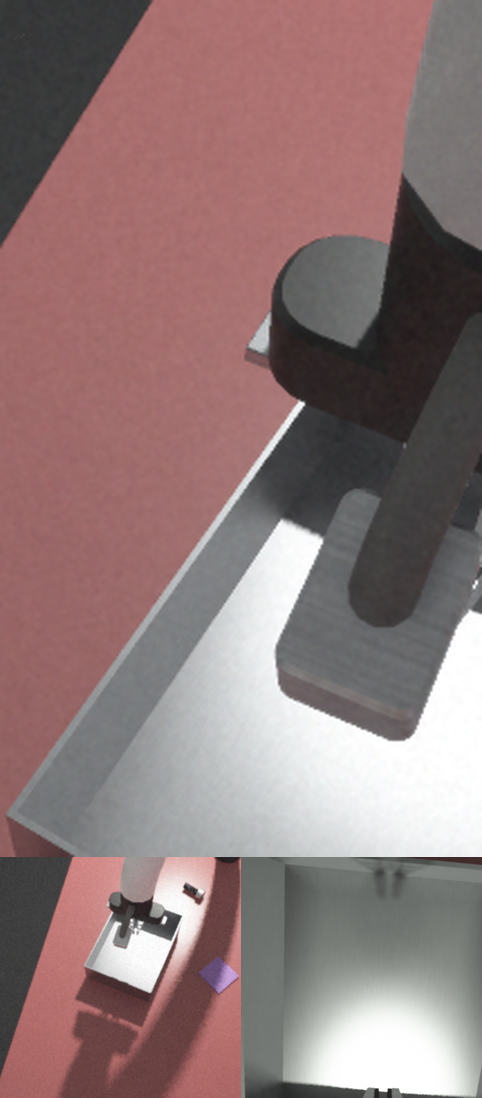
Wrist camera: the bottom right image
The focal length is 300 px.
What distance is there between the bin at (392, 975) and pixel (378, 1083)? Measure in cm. The actual distance between the bin at (392, 975) and pixel (378, 1083) is close to 10.1 cm.
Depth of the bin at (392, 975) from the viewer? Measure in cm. Looking through the camera, the bin at (392, 975) is about 24.6 cm away.
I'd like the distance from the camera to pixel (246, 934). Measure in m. Pixel (246, 934) has a depth from the camera of 0.183 m.
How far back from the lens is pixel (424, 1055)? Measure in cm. Measured from the camera, pixel (424, 1055) is 26.0 cm away.
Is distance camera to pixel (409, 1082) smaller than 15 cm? Nope.
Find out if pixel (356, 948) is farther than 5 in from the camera Yep.
